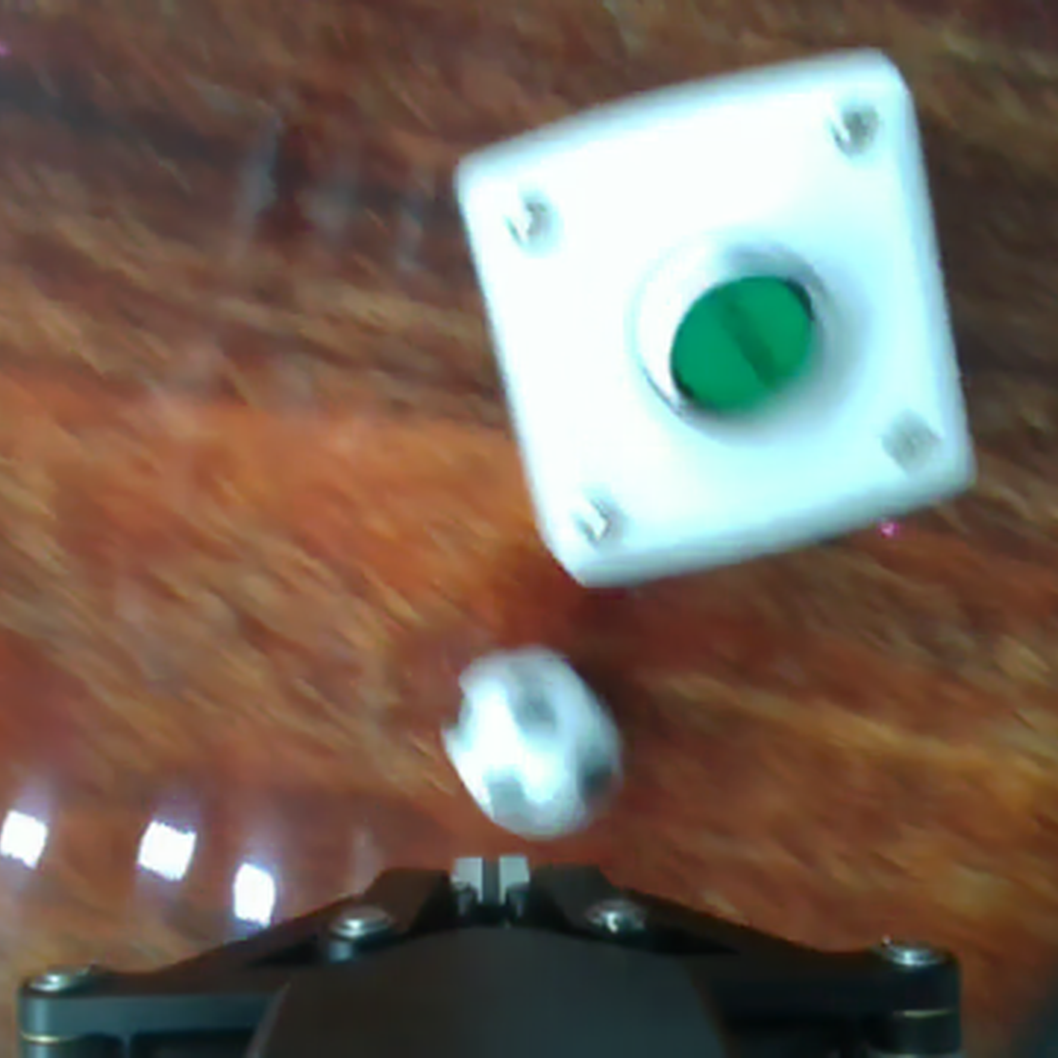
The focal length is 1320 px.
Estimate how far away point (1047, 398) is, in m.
0.29
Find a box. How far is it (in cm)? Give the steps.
Pixel: (721, 318)
Edges: (503, 373), (937, 268)
Span in pixels = √((937 − 503)² + (373 − 268)²) = 447 px
True span ≈ 7.1 cm
Depth = focal length × true span / span in pixels = 1320 × 7.1 / 447 = 21.0 cm
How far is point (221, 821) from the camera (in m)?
0.31
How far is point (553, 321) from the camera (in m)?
0.21
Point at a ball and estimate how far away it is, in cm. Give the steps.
Pixel: (530, 739)
Edges: (468, 671), (593, 816)
Span in pixels = √((593 − 468)² + (816 − 671)²) = 191 px
True span ≈ 4.3 cm
Depth = focal length × true span / span in pixels = 1320 × 4.3 / 191 = 29.7 cm
